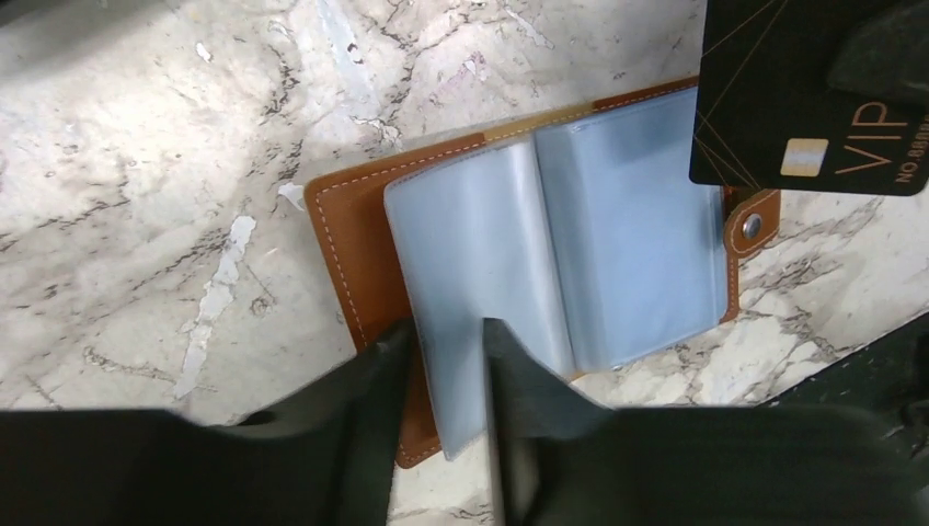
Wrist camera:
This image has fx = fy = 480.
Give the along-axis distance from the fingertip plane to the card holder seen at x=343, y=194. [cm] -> Approx. 2.6cm.
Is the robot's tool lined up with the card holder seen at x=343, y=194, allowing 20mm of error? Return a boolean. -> False
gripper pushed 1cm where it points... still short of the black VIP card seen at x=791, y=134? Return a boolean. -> True
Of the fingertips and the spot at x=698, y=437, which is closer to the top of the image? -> The fingertips.
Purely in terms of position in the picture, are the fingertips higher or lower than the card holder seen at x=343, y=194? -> Lower.
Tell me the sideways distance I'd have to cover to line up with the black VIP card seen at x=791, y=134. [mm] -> 90mm to the right.
